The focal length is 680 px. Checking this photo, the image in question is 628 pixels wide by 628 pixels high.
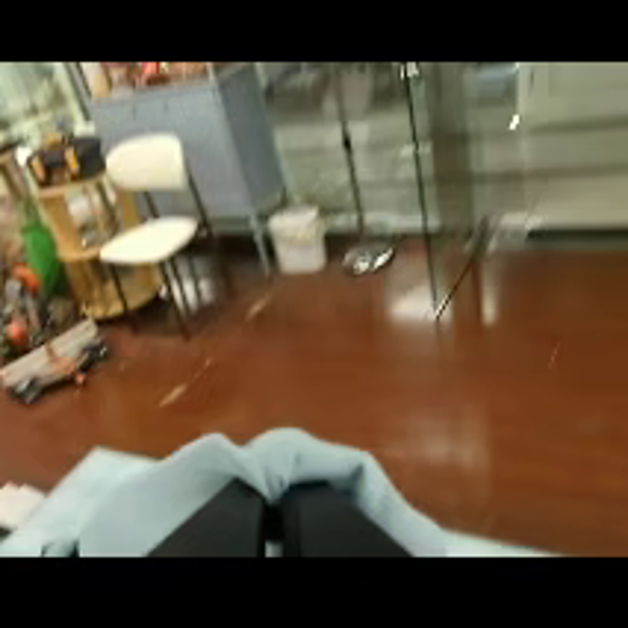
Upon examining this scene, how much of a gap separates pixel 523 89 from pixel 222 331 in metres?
1.836

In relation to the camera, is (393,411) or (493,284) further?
(493,284)

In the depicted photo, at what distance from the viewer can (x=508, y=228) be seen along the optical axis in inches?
141.57

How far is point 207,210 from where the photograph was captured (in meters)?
3.724

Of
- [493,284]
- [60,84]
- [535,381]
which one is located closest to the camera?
[535,381]

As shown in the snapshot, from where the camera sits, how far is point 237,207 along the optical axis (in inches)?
143.54

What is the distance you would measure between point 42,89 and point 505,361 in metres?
3.249

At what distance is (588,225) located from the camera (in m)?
3.485

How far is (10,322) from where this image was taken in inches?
139.59

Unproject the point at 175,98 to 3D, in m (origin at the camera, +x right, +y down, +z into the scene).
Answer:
(-0.705, -1.094, 3.458)

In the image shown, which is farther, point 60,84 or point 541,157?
point 60,84

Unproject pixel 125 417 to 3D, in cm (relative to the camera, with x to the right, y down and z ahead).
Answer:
(-85.9, 47.0, 301.6)

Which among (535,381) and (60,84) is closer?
(535,381)

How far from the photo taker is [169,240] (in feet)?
11.418

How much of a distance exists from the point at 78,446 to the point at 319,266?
1.660 metres

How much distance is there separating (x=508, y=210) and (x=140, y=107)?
199.4cm

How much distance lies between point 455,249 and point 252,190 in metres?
1.115

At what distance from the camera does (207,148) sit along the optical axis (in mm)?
3537

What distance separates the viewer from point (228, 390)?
3.031m

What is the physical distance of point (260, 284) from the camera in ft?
12.490

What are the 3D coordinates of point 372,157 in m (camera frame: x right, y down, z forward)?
(0.313, -0.838, 3.708)

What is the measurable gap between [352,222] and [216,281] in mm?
856

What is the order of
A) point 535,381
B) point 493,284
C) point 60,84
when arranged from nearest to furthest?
point 535,381 < point 493,284 < point 60,84
